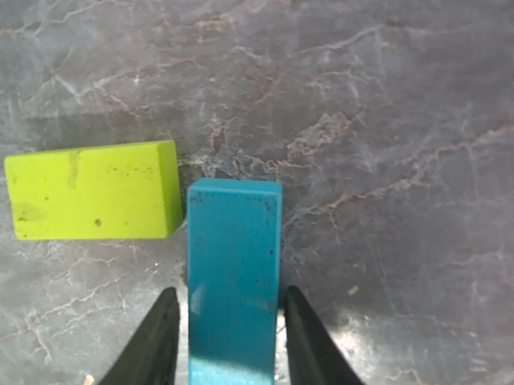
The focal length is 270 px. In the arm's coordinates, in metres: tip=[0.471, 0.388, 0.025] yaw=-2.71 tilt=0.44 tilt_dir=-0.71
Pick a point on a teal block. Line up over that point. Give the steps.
Teal block: at (233, 256)
Going straight down, the gripper lands at: (234, 309)
Error right in the image ~ 0.002 m
Error up in the image ~ 0.022 m
Image right, in the arm's axes = (cos(yaw), sin(yaw)) = (cos(-2.71), sin(-2.71)) = (-0.908, -0.418)
Image up, in the arm's axes = (-sin(yaw), cos(yaw)) = (0.418, -0.908)
Move = error right * image right + error up * image up = 0.002 * (-0.908, -0.418) + 0.022 * (0.418, -0.908) = (0.007, -0.021) m
Target = tip + move = (0.471, 0.388) + (0.007, -0.021) = (0.478, 0.367) m
Length of the move = sqrt(0.007**2 + (-0.021)**2) = 0.022 m
Already lined up (within 0.02 m)? 0.022 >= 0.02, so no
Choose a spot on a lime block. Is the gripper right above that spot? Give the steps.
Lime block: at (93, 192)
Going straight down, the gripper lands at: (234, 309)
Error right in the image ~ -0.047 m
Error up in the image ~ 0.038 m
Image right, in the arm's axes = (cos(yaw), sin(yaw)) = (cos(-2.71), sin(-2.71)) = (-0.908, -0.418)
Image up, in the arm's axes = (-sin(yaw), cos(yaw)) = (0.418, -0.908)
Move = error right * image right + error up * image up = -0.047 * (-0.908, -0.418) + 0.038 * (0.418, -0.908) = (0.059, -0.015) m
Target = tip + move = (0.471, 0.388) + (0.059, -0.015) = (0.530, 0.373) m
Length of the move = sqrt(0.059**2 + (-0.015)**2) = 0.061 m
Lined up (within 0.02 m)? 0.061 >= 0.02, so no
